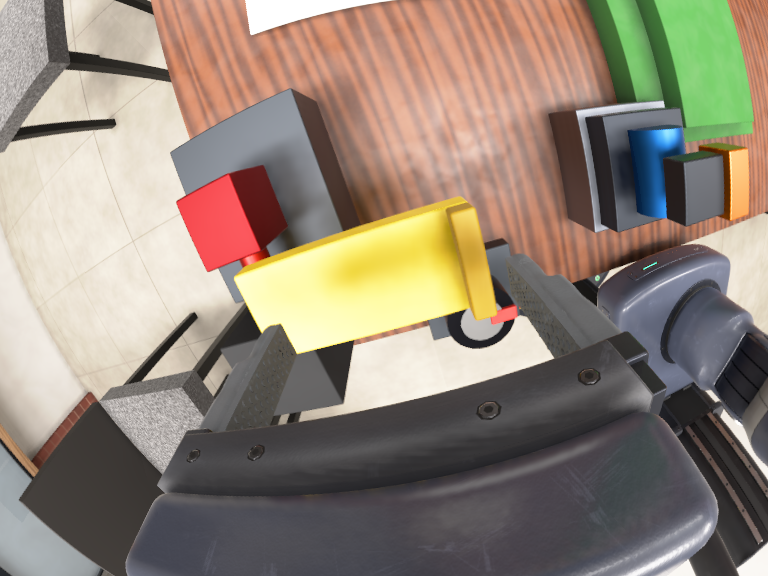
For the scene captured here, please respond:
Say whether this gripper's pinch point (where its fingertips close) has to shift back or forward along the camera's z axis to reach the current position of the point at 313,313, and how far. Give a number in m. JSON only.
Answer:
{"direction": "forward", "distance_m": 0.064}

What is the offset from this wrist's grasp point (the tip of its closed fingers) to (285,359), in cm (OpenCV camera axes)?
(-5.2, 2.4, -0.3)

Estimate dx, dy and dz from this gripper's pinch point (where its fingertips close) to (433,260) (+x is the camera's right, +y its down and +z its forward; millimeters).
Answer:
(26, -27, 47)

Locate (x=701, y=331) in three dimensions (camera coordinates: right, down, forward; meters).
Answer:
(0.464, 0.064, 0.329)

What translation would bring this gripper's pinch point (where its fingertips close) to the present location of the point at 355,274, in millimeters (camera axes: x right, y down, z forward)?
(-22, -19, 52)

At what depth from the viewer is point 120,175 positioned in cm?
114.9

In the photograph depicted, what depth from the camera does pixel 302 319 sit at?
0.222 meters

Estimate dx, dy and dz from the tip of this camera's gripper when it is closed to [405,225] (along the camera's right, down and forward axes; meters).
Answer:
(0.008, -0.047, 0.038)

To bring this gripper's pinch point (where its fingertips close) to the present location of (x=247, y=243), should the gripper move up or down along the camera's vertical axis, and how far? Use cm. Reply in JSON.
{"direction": "up", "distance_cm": 4.6}

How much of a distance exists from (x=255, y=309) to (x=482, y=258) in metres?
0.153

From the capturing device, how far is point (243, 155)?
30.8 cm

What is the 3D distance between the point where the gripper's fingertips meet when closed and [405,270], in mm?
55

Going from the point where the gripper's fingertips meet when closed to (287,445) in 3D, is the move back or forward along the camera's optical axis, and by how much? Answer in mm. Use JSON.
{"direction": "back", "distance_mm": 91}

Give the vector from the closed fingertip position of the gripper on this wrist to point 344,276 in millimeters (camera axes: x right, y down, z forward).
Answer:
(-29, -17, 53)

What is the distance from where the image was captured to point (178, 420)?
0.801 meters

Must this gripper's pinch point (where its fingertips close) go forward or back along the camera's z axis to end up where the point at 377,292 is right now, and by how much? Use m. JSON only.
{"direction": "forward", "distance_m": 0.057}

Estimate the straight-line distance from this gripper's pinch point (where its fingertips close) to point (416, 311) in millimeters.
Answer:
64

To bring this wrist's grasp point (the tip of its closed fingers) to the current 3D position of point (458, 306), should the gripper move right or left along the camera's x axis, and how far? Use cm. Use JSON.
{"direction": "right", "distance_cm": 4.4}

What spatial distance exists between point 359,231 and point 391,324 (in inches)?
2.57
